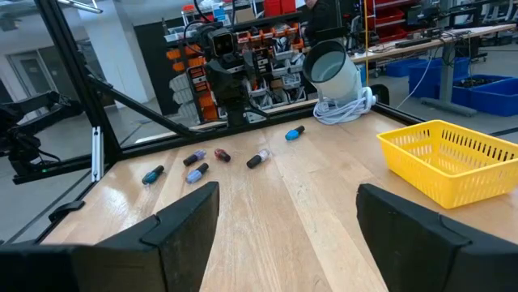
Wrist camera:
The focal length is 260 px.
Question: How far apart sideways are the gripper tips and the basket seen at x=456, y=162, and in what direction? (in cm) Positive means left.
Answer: -28.5

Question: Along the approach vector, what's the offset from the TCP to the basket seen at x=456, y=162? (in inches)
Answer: 10.4

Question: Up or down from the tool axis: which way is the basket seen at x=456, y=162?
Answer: down

